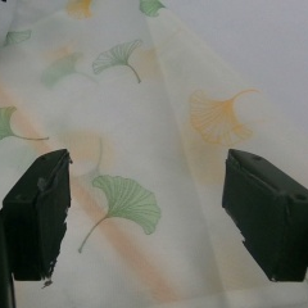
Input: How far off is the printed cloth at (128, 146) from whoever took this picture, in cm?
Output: Around 22.1 cm.
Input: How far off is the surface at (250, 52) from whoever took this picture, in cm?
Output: Around 29.1 cm.
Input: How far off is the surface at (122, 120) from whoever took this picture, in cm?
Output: Around 23.6 cm.
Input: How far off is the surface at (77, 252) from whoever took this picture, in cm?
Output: Around 17.5 cm.
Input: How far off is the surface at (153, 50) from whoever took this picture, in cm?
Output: Around 29.0 cm.
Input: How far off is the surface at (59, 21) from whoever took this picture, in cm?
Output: Around 31.8 cm.
